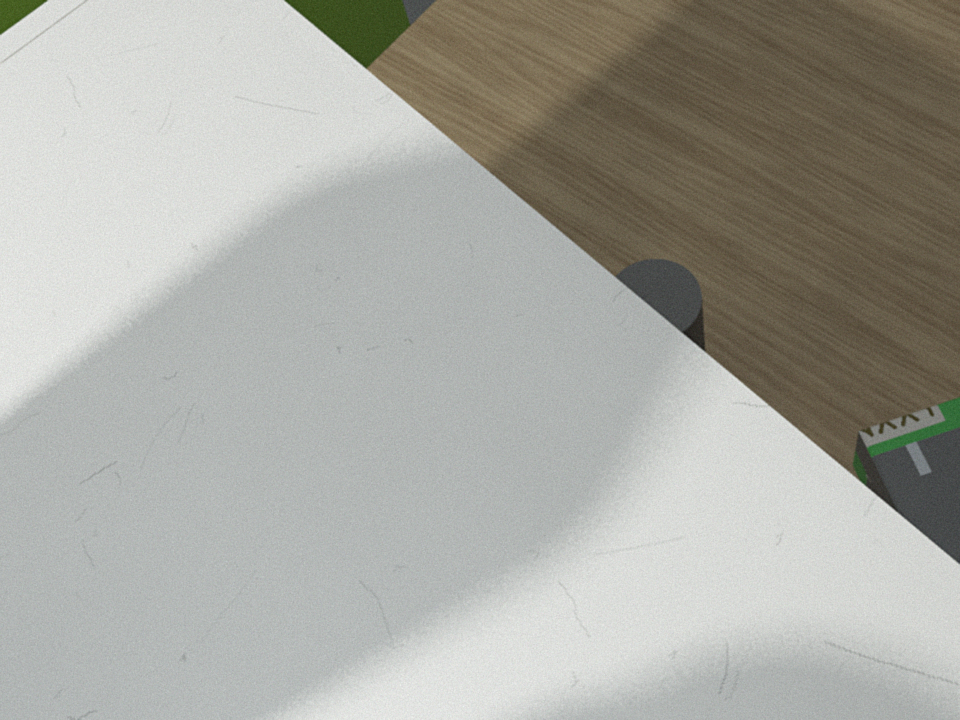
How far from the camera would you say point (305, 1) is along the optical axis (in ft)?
3.378

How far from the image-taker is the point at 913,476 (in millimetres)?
419

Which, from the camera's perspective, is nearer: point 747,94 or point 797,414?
point 797,414

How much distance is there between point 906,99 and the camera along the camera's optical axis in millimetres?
526

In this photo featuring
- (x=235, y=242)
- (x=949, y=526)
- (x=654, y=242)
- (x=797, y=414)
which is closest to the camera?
(x=235, y=242)

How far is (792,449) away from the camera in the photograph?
0.701ft

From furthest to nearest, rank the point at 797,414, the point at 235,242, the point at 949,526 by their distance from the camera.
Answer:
the point at 797,414 → the point at 949,526 → the point at 235,242

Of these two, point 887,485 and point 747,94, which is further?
point 747,94

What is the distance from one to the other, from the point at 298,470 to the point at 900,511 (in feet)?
0.830

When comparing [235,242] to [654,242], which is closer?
[235,242]

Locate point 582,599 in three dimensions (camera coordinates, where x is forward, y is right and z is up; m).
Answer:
(0.208, 0.017, -0.039)

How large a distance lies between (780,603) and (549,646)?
38 millimetres

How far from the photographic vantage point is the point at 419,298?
0.793ft

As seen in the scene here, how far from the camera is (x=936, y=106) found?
522mm

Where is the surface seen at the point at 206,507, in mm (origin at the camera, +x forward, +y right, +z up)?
(229, -49, -27)

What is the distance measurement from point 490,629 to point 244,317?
8.1 centimetres

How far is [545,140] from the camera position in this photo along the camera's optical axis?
551mm

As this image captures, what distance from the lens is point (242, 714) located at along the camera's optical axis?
8.25 inches

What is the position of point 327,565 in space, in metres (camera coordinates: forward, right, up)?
(0.219, -0.026, -0.036)

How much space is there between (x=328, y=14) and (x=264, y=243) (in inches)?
33.48

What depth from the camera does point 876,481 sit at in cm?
42.9

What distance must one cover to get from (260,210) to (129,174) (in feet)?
0.109
